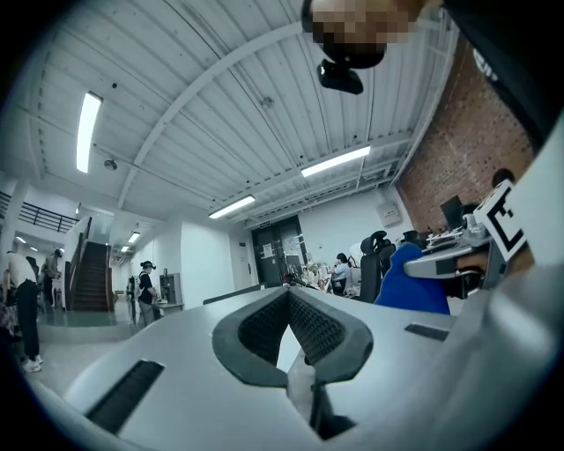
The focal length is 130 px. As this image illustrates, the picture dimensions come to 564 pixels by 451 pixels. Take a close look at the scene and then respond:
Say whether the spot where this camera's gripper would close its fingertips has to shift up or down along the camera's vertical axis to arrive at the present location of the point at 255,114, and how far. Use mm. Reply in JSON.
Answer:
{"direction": "up", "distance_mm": 1333}

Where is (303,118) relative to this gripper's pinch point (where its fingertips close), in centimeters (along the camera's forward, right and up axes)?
(135.6, 24.0, 140.1)

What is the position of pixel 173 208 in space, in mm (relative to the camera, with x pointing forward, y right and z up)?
(2518, -2544, 312)

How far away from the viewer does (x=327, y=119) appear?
1.511 metres

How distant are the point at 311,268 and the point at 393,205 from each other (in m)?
2.821

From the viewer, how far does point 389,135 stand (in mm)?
1801

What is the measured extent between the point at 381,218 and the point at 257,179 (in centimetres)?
321.2

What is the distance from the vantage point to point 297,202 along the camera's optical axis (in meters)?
3.787

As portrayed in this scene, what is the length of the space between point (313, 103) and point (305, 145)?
69.1cm

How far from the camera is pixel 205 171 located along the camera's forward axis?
196.3cm

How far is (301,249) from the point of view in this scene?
3883 mm

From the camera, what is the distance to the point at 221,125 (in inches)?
52.31

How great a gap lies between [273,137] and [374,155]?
2.120m

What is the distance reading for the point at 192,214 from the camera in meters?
2.646

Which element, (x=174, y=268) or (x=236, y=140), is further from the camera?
(x=174, y=268)

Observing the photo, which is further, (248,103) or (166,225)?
(166,225)

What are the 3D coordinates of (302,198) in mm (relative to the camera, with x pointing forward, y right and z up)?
(3630, 505, 648)

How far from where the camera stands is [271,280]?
405.5 centimetres

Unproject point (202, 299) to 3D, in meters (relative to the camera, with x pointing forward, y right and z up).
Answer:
(2.236, -1.674, -1.576)

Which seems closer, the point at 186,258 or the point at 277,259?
the point at 186,258

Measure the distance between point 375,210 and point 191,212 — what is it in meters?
4.599

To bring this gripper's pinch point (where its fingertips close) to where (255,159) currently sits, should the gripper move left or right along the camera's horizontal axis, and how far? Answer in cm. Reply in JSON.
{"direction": "left", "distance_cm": 48.4}

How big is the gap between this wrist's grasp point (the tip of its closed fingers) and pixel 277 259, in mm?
4211

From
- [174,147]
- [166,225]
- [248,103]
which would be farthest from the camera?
[166,225]

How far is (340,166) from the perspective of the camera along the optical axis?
2524 mm

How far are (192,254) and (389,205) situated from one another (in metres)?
4.880

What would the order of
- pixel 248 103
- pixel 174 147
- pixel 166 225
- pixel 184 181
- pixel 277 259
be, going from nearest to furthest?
pixel 248 103 → pixel 174 147 → pixel 184 181 → pixel 166 225 → pixel 277 259
